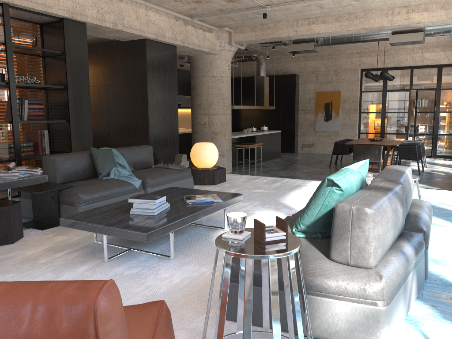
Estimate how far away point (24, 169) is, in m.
3.68
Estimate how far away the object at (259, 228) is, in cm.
169.1
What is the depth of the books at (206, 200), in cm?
371.5
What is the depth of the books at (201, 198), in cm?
371.6
